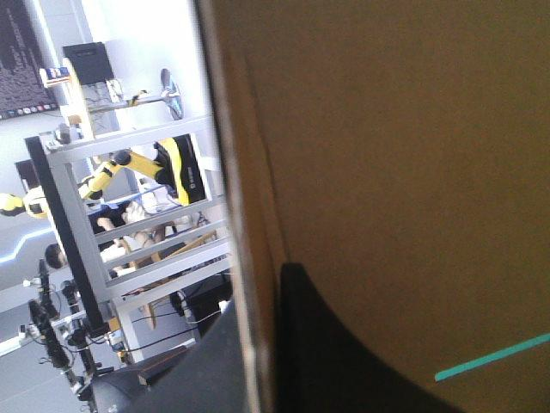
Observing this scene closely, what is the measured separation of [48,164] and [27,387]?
251.6 cm

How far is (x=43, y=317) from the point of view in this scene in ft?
6.079

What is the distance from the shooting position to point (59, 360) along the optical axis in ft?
5.703

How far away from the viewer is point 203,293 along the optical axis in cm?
208.8

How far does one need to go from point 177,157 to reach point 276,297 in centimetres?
352.9

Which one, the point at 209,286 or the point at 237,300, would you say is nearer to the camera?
the point at 237,300

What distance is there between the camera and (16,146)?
4.150 meters

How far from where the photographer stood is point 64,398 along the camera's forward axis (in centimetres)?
308.7

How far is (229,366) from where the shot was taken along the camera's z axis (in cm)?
7.1

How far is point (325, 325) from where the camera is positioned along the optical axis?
84 mm

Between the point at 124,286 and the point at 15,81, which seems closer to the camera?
the point at 124,286

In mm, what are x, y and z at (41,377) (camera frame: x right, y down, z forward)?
(-1726, 1442, 3223)

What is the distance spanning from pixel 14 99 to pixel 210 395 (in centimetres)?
493.1

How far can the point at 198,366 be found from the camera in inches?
2.82

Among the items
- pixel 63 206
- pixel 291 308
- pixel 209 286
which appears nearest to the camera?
pixel 291 308

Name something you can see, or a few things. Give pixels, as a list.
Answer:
- box [387, 172]

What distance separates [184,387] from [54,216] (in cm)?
163.3

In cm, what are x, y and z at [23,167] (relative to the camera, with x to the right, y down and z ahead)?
(-208.1, -15.0, 360.3)
